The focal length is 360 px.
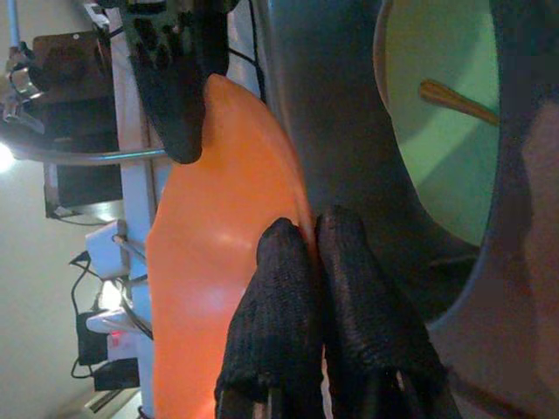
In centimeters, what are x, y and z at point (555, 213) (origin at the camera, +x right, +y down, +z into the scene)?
(6.5, 0.0, 8.2)

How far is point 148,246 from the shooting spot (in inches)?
9.80

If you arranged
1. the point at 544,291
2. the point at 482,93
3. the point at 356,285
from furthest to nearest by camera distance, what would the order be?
1. the point at 482,93
2. the point at 544,291
3. the point at 356,285

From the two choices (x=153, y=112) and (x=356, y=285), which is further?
(x=153, y=112)

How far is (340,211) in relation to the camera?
0.09 m

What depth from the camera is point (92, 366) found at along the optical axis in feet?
1.78

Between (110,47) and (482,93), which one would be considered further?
(110,47)

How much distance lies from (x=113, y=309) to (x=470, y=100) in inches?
20.60

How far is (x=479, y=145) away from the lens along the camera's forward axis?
11.25 inches

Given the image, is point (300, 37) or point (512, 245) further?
point (300, 37)

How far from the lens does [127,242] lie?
49.5 cm

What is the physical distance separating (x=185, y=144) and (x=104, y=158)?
37.7 cm

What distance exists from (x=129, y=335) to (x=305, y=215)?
527mm

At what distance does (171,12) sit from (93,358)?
555mm

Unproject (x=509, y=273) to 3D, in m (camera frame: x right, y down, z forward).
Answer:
(0.063, 0.016, 0.096)

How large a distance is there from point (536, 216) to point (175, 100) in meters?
0.14

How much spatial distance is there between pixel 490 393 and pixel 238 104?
5.04 inches

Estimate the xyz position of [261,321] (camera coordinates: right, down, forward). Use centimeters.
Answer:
(-0.3, 1.9, 6.3)

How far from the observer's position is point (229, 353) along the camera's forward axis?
0.202 feet

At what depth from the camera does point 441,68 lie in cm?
29.2

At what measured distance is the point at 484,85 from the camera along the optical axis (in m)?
0.26

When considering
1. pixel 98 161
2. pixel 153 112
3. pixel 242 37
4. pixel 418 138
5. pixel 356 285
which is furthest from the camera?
pixel 242 37

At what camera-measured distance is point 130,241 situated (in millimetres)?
507
